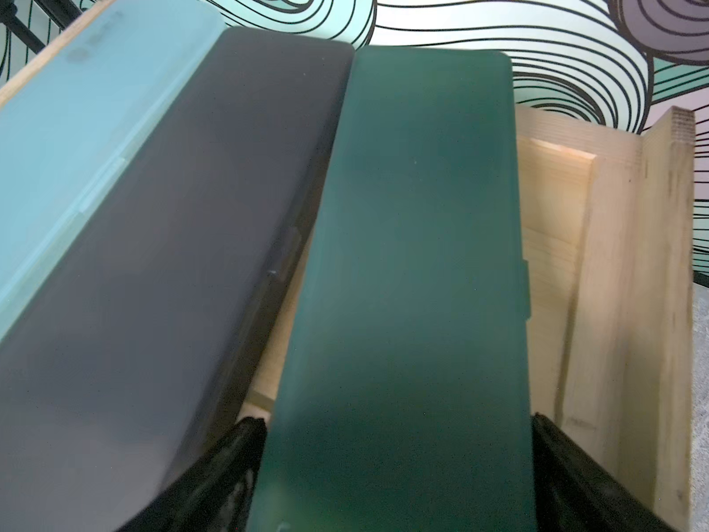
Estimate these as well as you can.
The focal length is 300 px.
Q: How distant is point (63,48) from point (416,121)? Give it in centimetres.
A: 19.8 cm.
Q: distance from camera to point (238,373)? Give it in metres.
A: 0.106 m.
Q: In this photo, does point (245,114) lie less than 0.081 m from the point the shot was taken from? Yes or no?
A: No.
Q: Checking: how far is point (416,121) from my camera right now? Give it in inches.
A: 5.1 in.
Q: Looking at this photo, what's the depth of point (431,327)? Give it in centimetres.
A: 9.3 cm.
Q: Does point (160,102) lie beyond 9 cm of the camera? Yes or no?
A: Yes.
